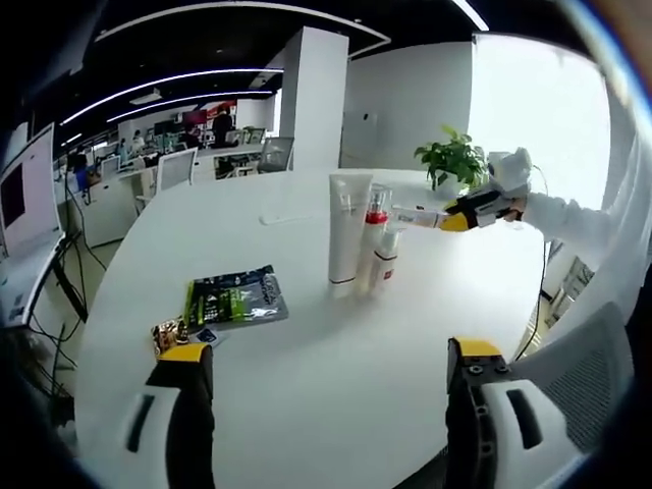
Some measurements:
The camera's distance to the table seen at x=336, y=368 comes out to 0.224 m.
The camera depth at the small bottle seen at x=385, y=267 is 0.294 m.
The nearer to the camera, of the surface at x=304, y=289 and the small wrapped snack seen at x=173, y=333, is the small wrapped snack seen at x=173, y=333.
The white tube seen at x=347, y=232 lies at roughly 0.273 m from the camera.
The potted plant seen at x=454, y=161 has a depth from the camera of 0.812 m.
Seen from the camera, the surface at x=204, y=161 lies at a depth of 1.860 m.
